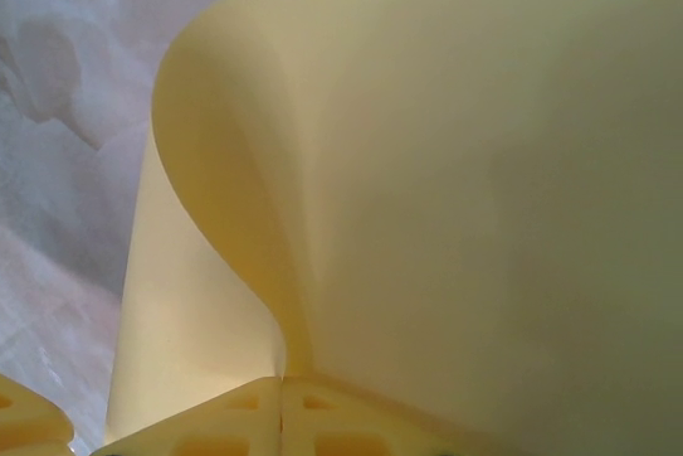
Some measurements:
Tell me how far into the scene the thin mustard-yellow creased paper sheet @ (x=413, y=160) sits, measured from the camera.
6.4 cm
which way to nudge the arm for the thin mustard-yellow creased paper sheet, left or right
Right
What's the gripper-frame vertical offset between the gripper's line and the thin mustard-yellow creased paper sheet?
Up 5.1 cm
